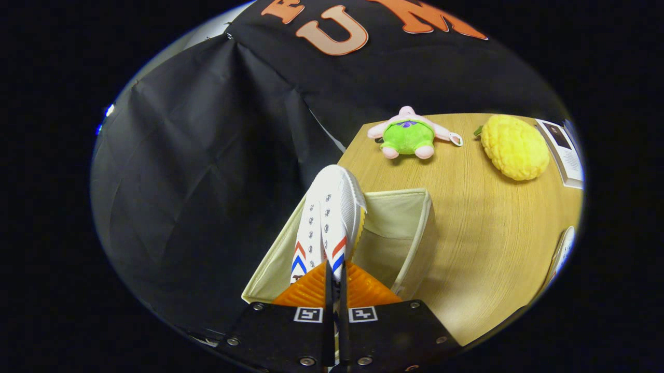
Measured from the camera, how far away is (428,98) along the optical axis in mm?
508

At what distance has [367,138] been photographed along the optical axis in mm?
633

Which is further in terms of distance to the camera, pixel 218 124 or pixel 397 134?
pixel 218 124

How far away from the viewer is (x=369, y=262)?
0.296m

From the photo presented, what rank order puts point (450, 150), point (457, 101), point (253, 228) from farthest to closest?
point (253, 228)
point (457, 101)
point (450, 150)

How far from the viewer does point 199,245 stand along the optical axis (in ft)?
1.909

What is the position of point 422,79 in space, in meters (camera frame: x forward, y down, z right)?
(0.445, -0.503, 0.324)

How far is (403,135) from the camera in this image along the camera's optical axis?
0.375m

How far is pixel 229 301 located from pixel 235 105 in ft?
4.055

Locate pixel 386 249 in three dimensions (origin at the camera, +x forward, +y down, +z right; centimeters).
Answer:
(29.0, 12.0, 9.0)

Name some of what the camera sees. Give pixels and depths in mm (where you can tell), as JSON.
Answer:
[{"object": "printed card", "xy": [563, 151]}, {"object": "yellow knobbly plush", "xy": [514, 147]}, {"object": "white shoe", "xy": [332, 212]}, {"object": "open cream fabric storage box", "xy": [410, 228], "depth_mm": 239}, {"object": "wooden table", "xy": [487, 238]}]

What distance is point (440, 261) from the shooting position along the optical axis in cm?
23.7

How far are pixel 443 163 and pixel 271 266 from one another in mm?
441

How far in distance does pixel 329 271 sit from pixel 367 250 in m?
0.209

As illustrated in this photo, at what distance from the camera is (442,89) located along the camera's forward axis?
434 millimetres

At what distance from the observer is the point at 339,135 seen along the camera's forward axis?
972mm

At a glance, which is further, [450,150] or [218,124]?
[218,124]

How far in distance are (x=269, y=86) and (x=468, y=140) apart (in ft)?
3.106
